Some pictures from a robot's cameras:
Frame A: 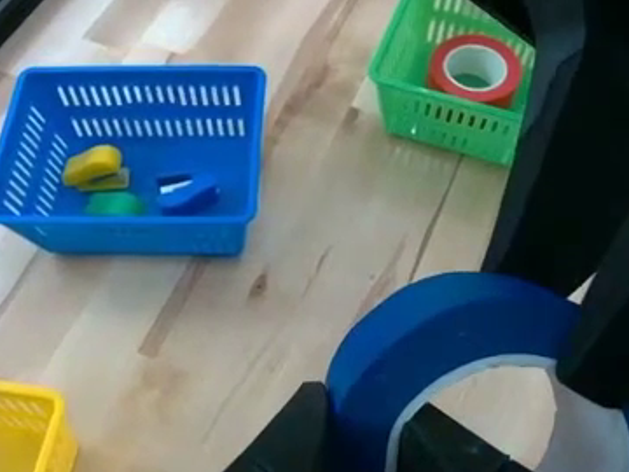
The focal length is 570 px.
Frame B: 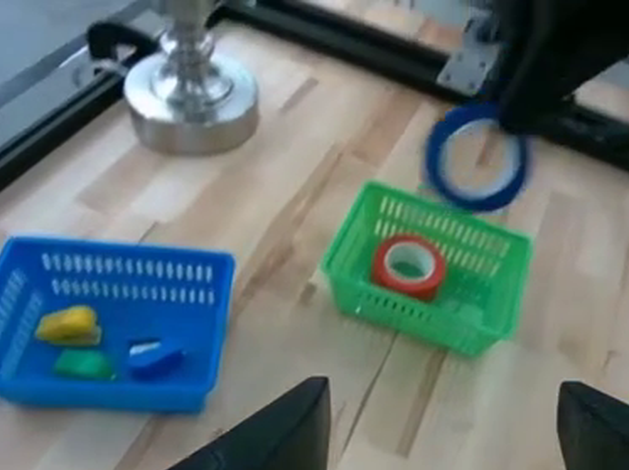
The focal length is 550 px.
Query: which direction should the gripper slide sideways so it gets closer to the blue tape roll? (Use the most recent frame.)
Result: Right.
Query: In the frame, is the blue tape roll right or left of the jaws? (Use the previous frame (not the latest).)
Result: Right.
